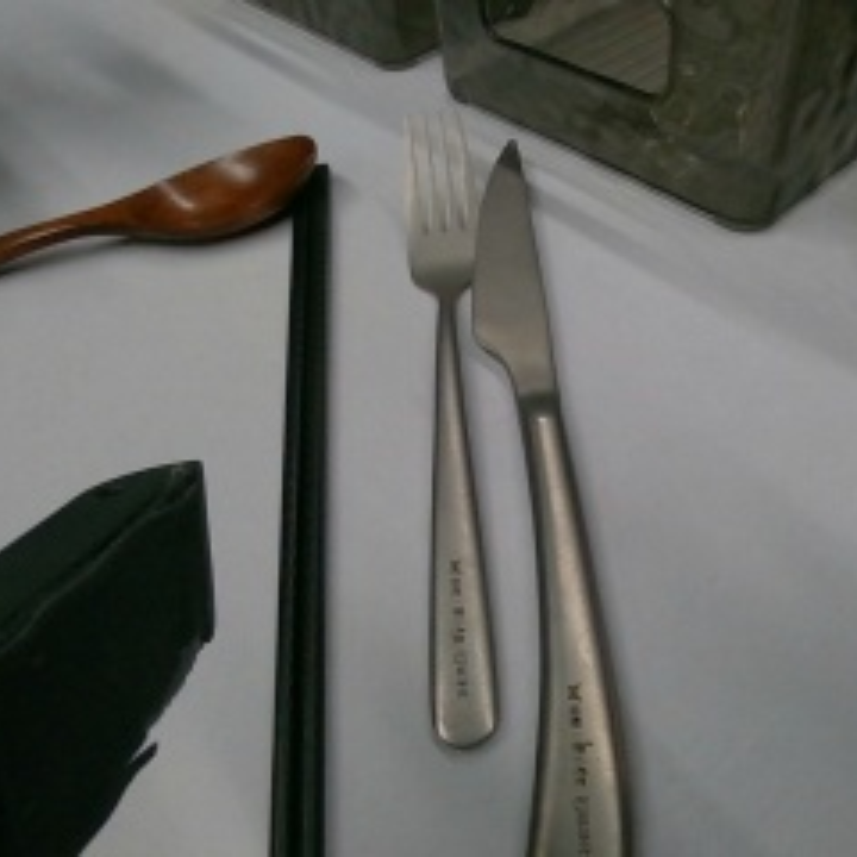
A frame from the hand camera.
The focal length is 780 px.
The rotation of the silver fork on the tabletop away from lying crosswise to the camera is 88°.
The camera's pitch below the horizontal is 49°.
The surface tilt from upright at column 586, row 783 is 87°.
